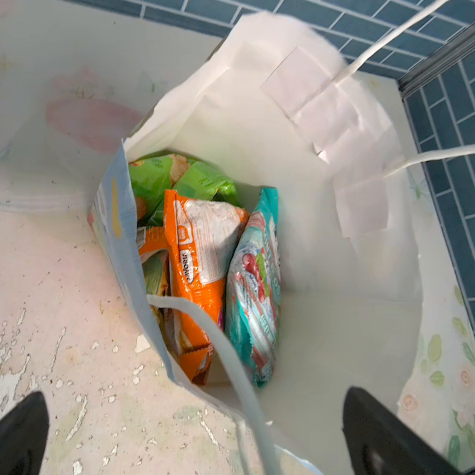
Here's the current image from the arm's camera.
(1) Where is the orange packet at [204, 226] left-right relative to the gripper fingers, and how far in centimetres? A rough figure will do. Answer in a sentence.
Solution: My estimate is 1 centimeter to the right.
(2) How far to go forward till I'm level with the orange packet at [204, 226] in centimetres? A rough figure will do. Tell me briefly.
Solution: About 14 centimeters along the axis.
